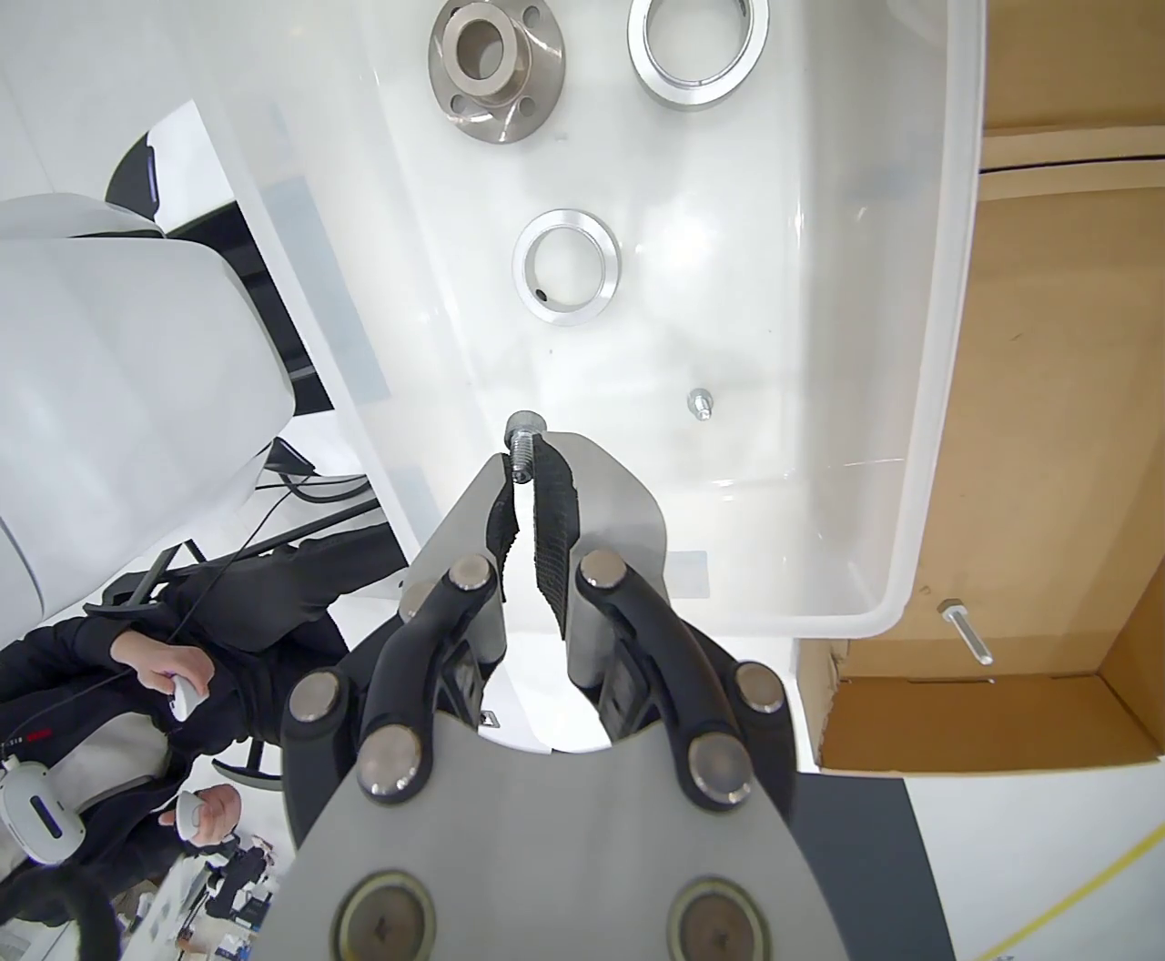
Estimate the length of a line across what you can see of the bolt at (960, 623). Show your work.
Actual span ≈ 4.3 cm
Opposite edges: (945, 600), (989, 666)
Span in pixels = √((989 - 945)² + (666 - 600)²) = 79 px
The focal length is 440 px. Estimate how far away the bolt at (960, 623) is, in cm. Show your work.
Depth = focal length × actual span / span in pixels = 440 × 4.3 / 79 = 23.9 cm
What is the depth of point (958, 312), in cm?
10.4
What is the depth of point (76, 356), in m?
0.207
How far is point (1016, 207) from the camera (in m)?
0.156
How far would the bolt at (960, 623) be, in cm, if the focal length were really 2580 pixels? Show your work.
Depth = focal length × actual span / span in pixels = 2580 × 4.3 / 79 = 140.4 cm
